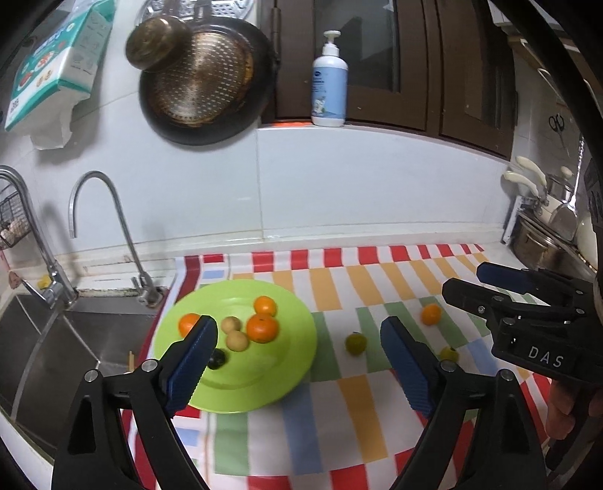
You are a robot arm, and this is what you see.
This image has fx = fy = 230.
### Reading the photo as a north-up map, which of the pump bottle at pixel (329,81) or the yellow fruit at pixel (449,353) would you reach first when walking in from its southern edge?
The yellow fruit

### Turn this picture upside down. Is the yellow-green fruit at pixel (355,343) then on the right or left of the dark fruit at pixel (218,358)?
Left

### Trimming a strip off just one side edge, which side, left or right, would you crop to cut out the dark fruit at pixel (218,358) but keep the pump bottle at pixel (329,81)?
Left

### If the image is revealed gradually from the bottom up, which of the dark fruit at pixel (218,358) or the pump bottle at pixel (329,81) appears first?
The dark fruit

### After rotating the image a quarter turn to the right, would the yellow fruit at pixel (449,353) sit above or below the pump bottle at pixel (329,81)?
Below

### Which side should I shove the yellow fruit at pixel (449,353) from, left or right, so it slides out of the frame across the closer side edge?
Left

